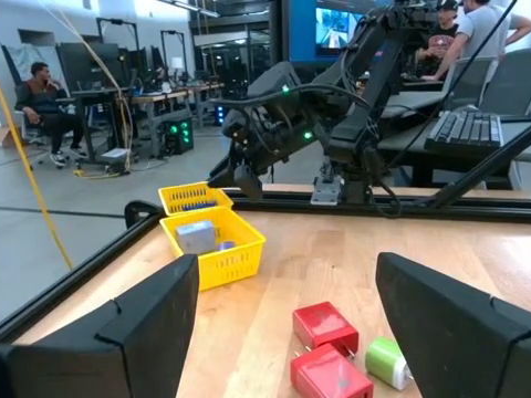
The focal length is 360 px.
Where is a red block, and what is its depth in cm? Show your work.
Pixel: (328, 377)
Endpoints: (291, 371), (360, 371)
Span in the image = 360 - 291 = 69 px
True span: about 5.7 cm
Depth = focal length * true span / span in the image = 360 * 5.7 / 69 = 29.7 cm
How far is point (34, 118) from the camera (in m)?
4.56
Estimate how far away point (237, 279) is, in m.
0.49
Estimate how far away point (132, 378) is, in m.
0.06
